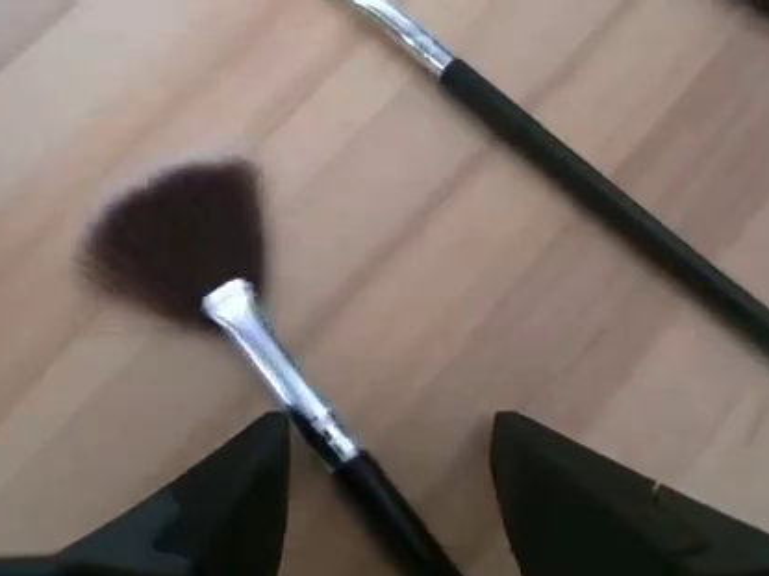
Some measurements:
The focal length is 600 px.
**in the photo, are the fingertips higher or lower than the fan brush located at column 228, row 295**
lower

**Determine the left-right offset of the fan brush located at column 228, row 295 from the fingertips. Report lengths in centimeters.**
left 3.0 centimeters

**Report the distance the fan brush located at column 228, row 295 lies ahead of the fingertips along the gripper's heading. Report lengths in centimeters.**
0.9 centimeters

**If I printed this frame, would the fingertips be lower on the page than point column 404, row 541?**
no

